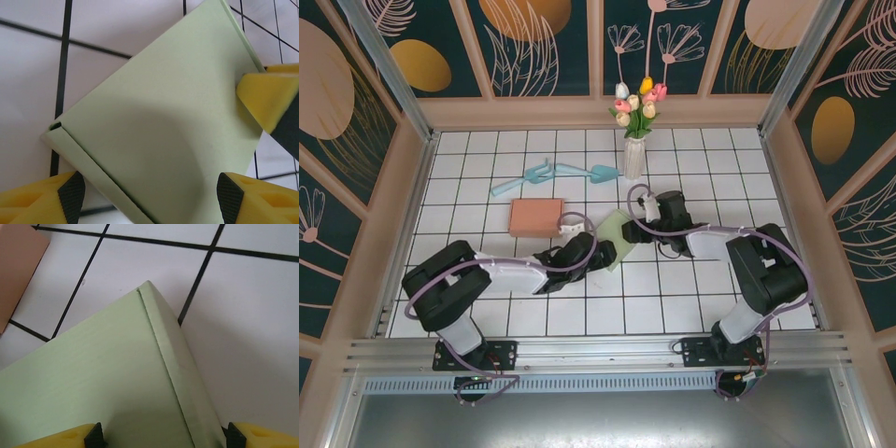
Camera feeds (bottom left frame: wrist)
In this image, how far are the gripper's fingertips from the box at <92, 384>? 4.1 centimetres
